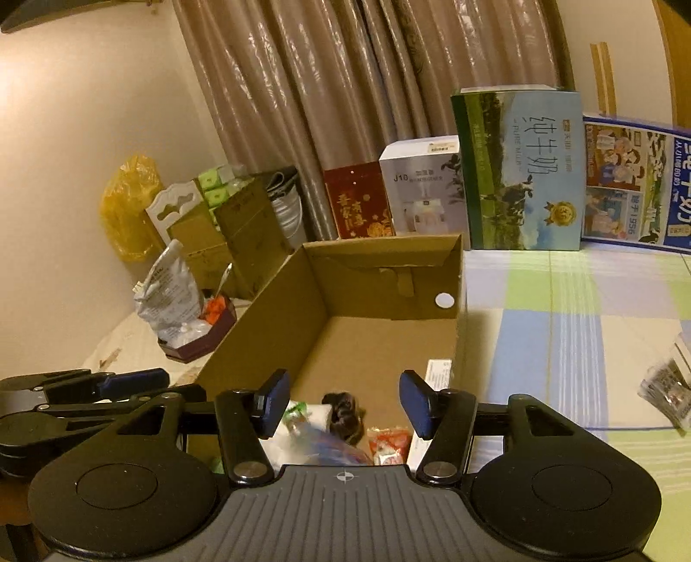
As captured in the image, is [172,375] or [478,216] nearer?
[478,216]

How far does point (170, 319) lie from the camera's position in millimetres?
1004

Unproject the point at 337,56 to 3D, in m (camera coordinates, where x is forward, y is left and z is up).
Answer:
(1.136, 0.029, 1.075)

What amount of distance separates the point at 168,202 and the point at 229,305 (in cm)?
62.1

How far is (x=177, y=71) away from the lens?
1361 millimetres

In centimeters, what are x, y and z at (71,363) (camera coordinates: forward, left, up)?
(109.3, 127.9, -30.1)

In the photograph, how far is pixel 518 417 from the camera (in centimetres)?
7.4

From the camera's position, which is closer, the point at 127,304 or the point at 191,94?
the point at 127,304

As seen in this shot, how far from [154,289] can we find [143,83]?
4.050 feet

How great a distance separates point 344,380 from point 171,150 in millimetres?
1721

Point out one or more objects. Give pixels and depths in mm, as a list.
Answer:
- checked tabletop [574, 302]: 370 mm

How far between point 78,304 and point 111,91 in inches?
42.18

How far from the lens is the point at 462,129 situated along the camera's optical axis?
0.41 m

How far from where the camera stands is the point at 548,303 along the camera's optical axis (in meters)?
0.39

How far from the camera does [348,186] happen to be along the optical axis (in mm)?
553

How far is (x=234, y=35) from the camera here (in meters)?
1.20

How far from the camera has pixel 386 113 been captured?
1229 mm
